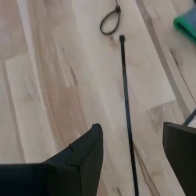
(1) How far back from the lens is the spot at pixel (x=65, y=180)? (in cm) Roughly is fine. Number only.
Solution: 5
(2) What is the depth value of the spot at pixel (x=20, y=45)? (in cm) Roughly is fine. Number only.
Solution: 29
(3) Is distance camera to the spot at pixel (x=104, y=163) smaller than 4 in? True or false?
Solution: False.
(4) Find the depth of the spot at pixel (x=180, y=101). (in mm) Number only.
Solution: 209
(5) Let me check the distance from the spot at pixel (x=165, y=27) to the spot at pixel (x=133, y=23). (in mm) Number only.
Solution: 45
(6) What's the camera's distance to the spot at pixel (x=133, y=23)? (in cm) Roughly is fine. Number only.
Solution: 24
